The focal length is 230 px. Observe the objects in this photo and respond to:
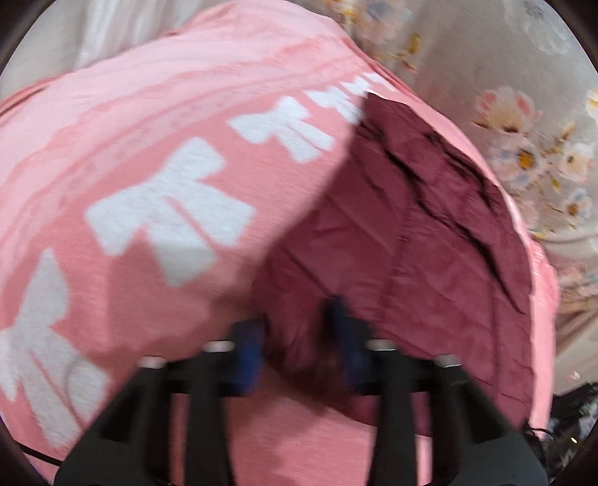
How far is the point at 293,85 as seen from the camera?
0.287 metres

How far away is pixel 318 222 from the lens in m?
0.157

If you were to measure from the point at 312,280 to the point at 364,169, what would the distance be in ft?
0.449

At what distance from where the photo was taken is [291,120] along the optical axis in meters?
0.230

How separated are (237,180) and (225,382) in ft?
0.452

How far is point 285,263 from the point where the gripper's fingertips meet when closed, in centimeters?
2.4

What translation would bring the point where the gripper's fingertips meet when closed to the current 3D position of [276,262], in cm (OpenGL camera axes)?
(-1.3, 2.3, -0.2)

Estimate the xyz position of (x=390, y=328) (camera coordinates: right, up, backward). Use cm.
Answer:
(6.1, -5.7, -13.7)

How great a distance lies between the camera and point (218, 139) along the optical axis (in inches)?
6.91

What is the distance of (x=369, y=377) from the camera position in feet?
0.207

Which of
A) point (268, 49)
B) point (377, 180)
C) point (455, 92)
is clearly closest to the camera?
point (377, 180)

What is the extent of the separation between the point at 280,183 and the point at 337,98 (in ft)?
0.809

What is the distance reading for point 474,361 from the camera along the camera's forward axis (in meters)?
0.139

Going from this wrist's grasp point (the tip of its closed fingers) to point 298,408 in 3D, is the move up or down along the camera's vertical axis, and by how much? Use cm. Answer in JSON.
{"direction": "down", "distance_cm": 5.7}

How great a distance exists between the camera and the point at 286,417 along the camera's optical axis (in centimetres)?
9.8

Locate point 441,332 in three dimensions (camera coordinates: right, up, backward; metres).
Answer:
(0.114, -0.071, -0.149)

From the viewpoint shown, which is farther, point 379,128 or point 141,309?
point 379,128

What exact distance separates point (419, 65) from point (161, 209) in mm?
693

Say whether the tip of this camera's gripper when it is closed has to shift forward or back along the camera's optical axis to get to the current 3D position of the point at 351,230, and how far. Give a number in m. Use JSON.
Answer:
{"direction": "forward", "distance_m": 0.030}

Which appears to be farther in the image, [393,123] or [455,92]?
[455,92]

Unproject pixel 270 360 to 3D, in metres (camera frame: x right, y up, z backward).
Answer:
(-0.014, -0.059, -0.105)

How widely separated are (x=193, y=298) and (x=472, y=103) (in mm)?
741

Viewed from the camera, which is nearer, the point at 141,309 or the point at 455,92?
the point at 141,309

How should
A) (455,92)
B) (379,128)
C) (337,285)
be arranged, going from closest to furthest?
(337,285) → (379,128) → (455,92)

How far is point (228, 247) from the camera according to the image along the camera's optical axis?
0.135 m

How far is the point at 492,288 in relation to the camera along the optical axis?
20.3 cm

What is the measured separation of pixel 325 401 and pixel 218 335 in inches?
2.69
